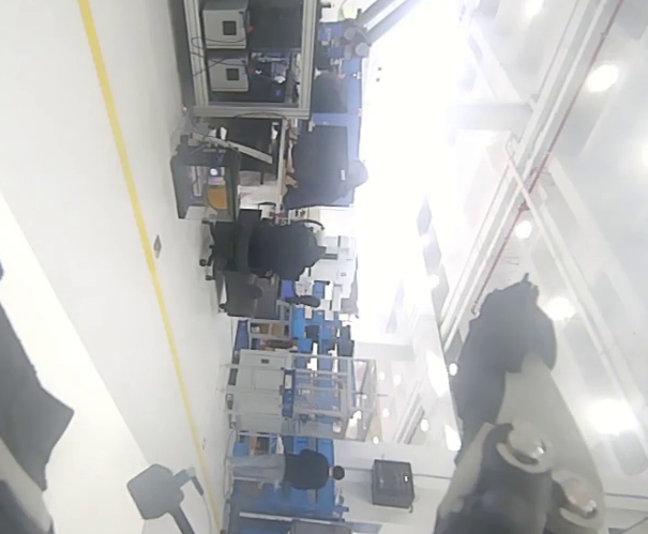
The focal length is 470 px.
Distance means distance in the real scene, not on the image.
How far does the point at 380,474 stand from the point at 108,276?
477.6 centimetres

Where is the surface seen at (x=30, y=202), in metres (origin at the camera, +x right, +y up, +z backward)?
(-1.048, 0.225, -1.546)

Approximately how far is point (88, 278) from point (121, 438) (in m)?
1.543

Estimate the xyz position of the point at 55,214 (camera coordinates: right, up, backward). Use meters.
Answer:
(-1.052, 0.200, -1.704)

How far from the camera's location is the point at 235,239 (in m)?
4.020

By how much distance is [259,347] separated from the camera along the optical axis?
5.906m

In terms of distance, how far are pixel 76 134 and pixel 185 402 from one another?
8.319 feet

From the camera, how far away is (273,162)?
3427 mm

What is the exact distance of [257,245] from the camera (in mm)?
4194

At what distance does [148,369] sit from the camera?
281.9cm

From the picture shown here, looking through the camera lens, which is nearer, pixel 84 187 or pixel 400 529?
pixel 84 187

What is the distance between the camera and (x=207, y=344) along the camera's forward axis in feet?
14.302

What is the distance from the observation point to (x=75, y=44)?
5.939 ft

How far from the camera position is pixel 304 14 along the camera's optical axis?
10.338 feet

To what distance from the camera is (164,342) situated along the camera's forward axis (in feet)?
10.252

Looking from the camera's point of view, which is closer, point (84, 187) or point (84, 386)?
point (84, 386)

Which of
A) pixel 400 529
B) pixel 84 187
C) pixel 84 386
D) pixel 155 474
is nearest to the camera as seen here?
pixel 155 474

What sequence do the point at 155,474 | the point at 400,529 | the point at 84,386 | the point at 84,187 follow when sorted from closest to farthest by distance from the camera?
the point at 155,474, the point at 84,386, the point at 84,187, the point at 400,529

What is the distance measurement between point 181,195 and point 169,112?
1.757ft

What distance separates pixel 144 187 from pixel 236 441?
153.05 inches

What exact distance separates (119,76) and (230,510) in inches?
201.01

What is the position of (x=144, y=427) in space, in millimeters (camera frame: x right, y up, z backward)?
(-1130, -997, -2777)
